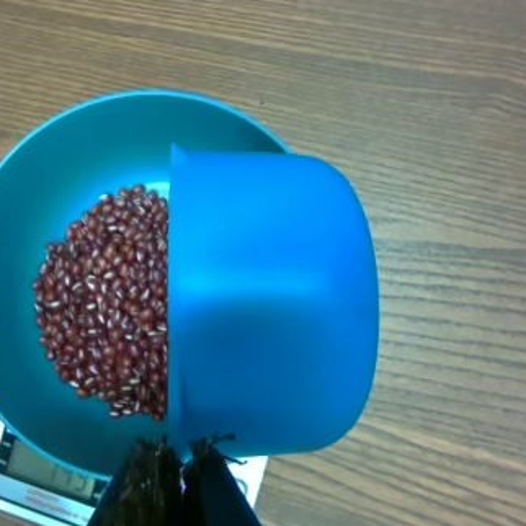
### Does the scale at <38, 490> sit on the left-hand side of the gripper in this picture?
yep

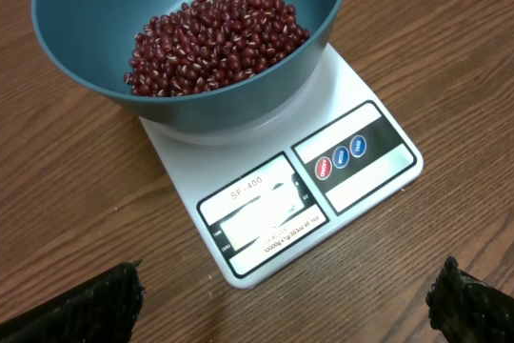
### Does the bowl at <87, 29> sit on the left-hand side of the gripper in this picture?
yep

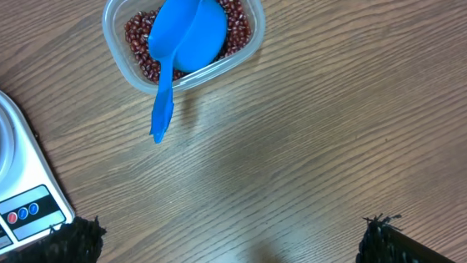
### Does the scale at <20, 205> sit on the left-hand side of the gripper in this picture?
yep

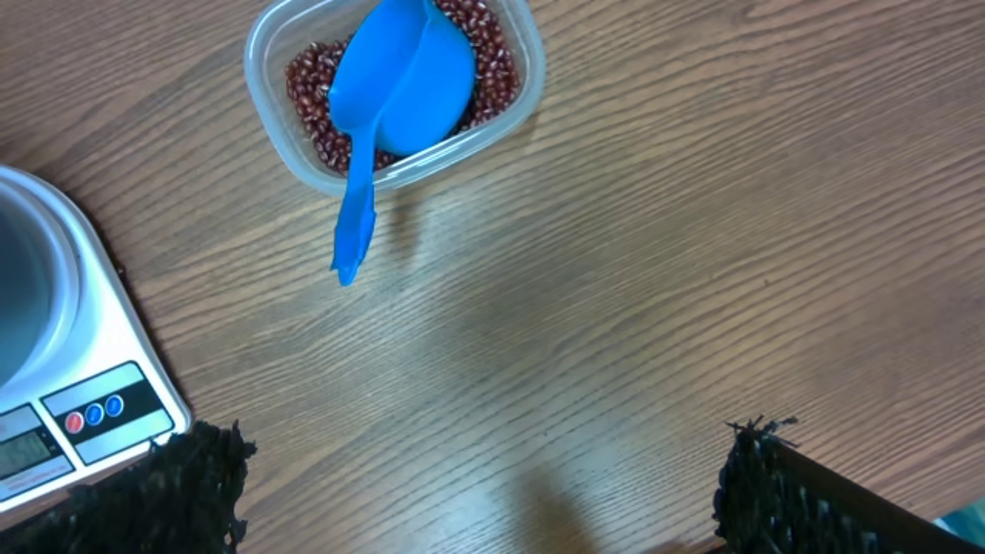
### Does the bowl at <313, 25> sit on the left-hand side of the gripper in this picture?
yep

